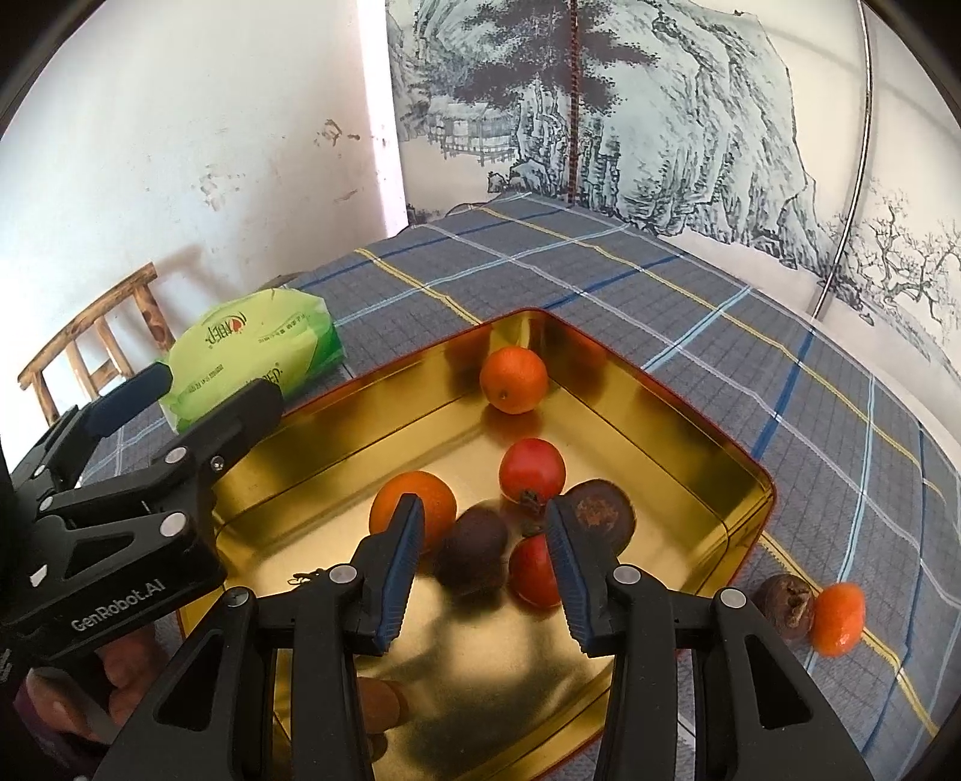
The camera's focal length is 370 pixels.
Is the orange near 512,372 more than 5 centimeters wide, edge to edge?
no
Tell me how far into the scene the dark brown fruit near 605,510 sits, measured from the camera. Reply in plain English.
The distance between the lens and the dark brown fruit near 605,510 is 15.0 centimeters.
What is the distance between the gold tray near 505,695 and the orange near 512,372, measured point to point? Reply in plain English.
The direct distance between the gold tray near 505,695 and the orange near 512,372 works out to 15.9 centimeters.
